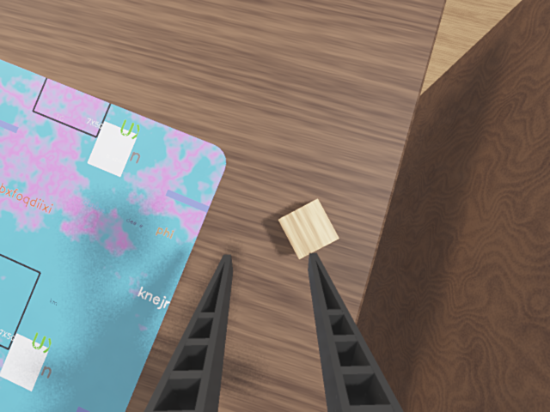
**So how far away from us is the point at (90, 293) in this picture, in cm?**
It's about 20.8 cm away.

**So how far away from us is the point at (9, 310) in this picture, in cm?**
It's about 21.1 cm away.

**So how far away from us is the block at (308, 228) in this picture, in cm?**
It's about 17.4 cm away.

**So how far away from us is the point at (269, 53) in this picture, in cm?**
It's about 20.6 cm away.

